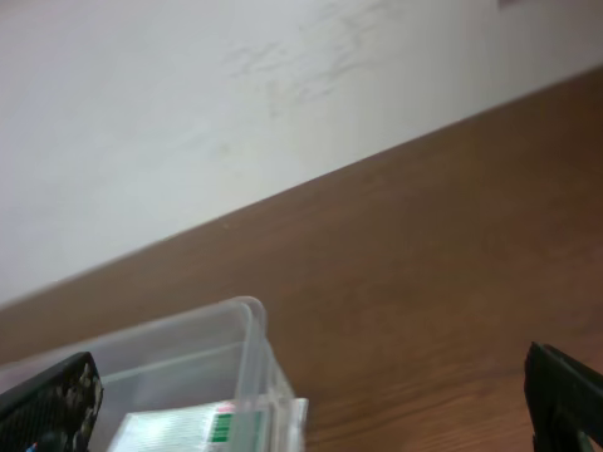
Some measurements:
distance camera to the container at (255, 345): 8.6 inches
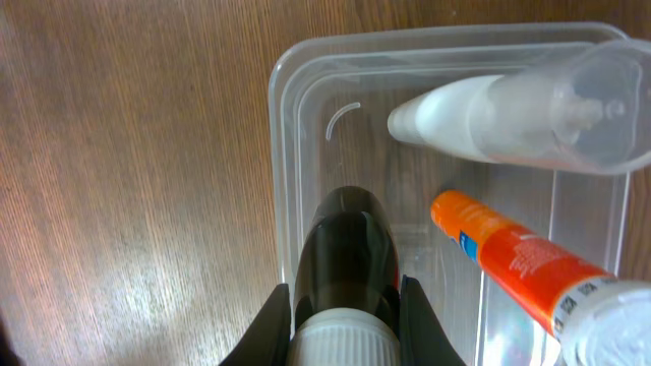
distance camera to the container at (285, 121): 8.8 inches
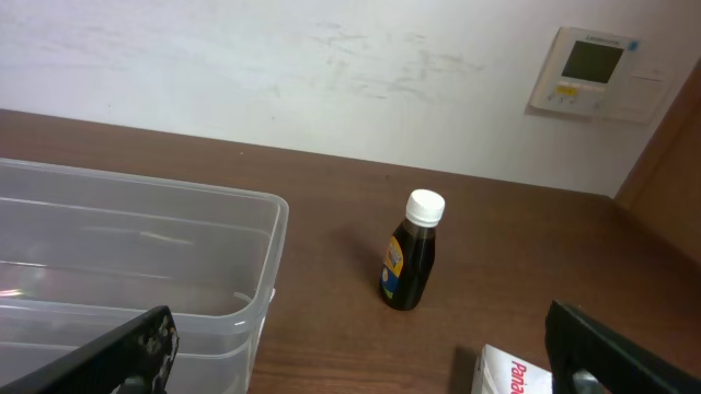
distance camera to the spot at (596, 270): 18.3 inches
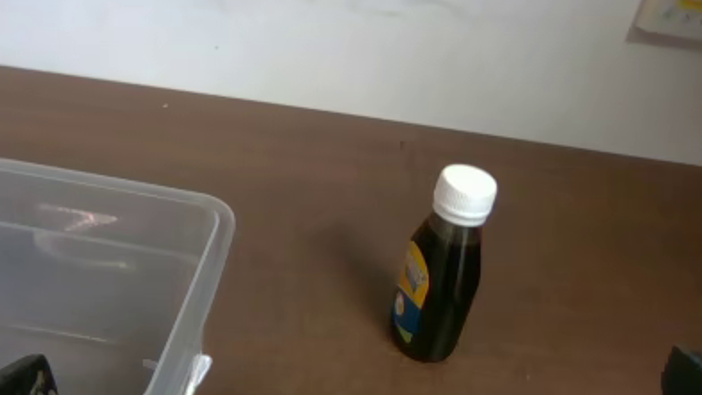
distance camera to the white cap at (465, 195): 11.6 inches
